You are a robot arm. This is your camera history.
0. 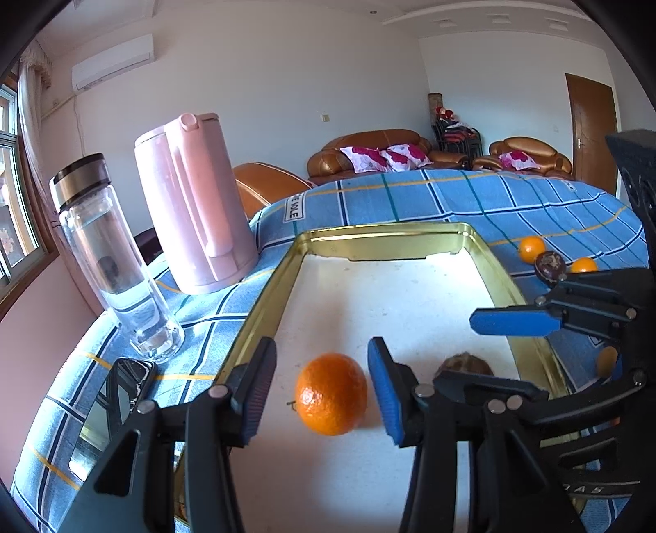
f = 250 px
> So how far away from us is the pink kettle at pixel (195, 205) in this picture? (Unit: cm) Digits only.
23.2
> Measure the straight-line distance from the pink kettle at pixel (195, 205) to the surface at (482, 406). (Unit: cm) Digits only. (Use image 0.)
27.9
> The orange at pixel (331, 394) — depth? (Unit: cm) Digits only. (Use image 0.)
11.4
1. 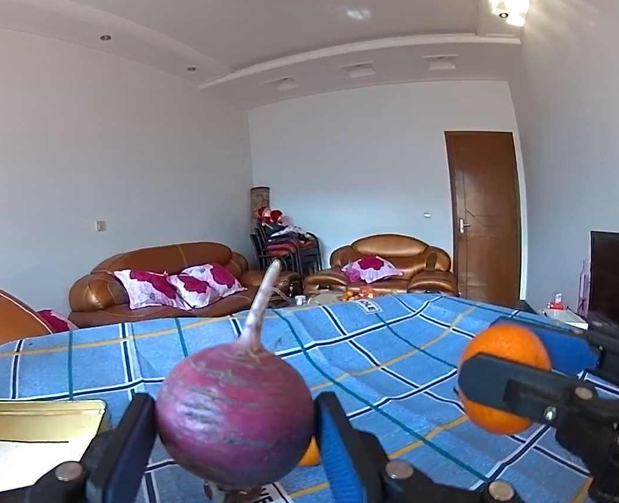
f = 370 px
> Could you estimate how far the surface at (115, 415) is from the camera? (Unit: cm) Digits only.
31.6
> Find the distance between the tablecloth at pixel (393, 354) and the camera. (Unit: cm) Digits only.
48.6
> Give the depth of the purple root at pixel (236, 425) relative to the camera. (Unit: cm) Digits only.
8.7
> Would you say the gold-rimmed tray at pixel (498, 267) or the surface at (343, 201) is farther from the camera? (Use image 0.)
surface at (343, 201)
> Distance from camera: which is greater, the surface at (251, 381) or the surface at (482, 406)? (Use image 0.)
surface at (251, 381)
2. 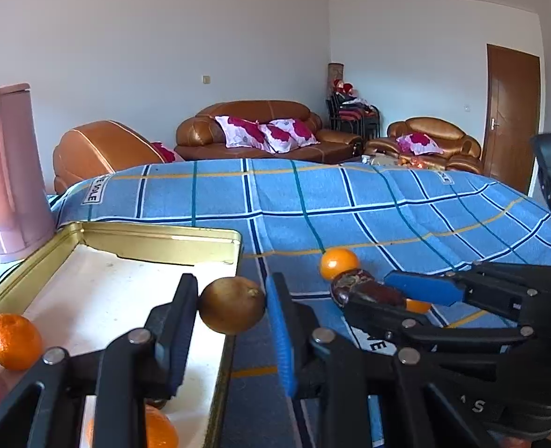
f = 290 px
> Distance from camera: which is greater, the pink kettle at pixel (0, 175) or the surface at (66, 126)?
surface at (66, 126)
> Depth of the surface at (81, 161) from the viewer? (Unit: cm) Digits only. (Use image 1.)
246.1
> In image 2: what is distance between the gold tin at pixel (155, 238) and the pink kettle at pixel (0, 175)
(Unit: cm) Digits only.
18.7
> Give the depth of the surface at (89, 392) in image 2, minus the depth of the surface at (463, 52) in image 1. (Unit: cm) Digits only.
-320.9
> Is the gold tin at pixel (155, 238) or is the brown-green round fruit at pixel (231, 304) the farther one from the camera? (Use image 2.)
gold tin
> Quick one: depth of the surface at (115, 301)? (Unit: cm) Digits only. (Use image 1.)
225.3
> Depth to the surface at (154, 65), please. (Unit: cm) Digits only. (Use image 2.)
215.3
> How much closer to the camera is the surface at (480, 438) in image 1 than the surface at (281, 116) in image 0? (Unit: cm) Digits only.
189.2
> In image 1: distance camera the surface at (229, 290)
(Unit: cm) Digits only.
305.4
